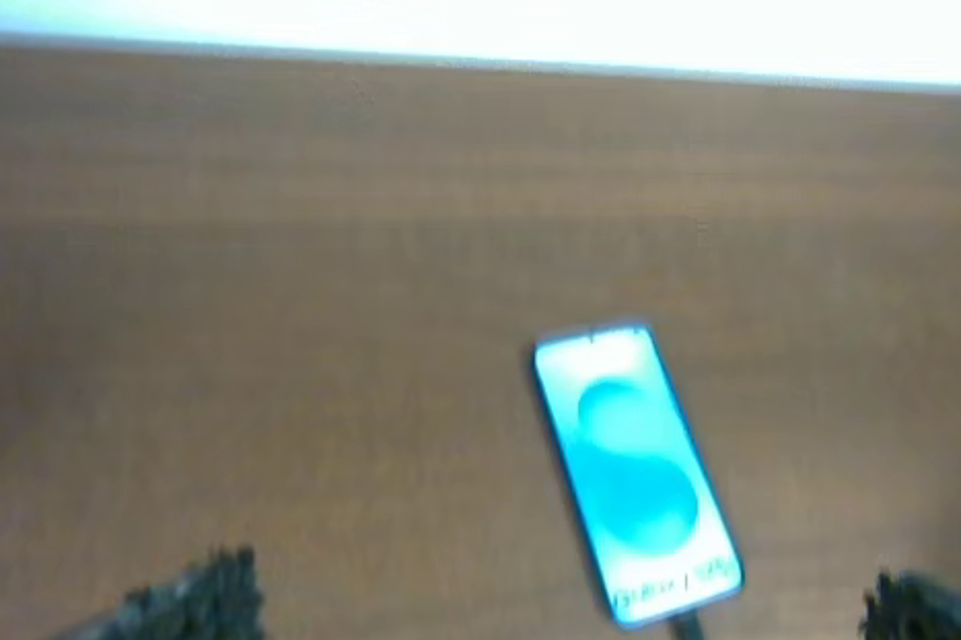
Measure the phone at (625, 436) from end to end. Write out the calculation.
True size ≈ 16.1 cm
Edges: (591, 332), (683, 610)
Size in pixels = √((683 - 591)² + (610 - 332)²) = 293 px
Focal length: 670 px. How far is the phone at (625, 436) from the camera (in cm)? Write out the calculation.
Distance from the camera = focal length × true size / size in pixels = 670 × 16.1 / 293 = 36.8 cm
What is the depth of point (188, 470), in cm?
33.0
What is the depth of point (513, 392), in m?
0.383
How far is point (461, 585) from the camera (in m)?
0.330
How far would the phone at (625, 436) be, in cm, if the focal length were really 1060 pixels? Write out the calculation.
Distance from the camera = focal length × true size / size in pixels = 1060 × 16.1 / 293 = 58.2 cm
